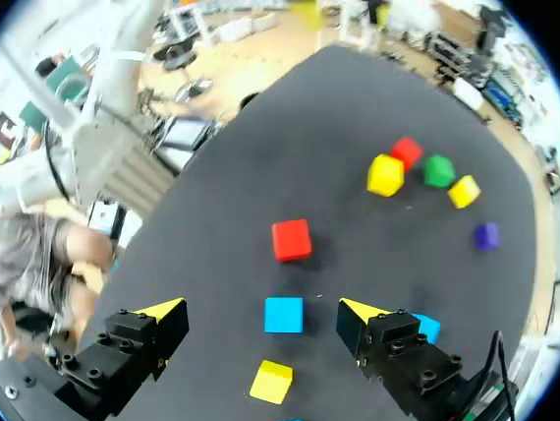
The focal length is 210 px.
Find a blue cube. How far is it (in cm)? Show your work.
Pixel: (283, 316)
Endpoints: (264, 315), (303, 315)
Apparent span = 303 - 264 = 39 px
True span ≈ 3.1 cm
Distance = focal length * true span / apparent span = 210 * 3.1 / 39 = 16.7 cm
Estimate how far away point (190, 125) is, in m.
0.810
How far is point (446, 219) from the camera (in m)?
0.195
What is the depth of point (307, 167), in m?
0.234
